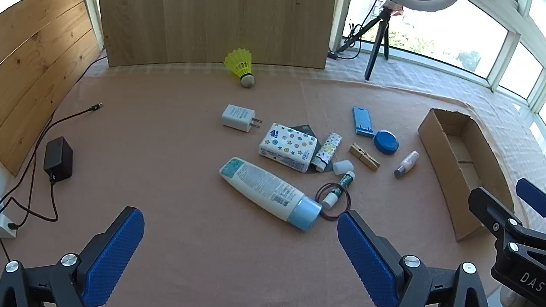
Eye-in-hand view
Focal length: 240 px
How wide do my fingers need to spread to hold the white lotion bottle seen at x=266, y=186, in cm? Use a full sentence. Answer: The span of the white lotion bottle seen at x=266, y=186 from edge to edge is 4.7 cm.
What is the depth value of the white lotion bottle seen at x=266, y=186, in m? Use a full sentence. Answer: The camera sees the white lotion bottle seen at x=266, y=186 at a depth of 0.314 m.
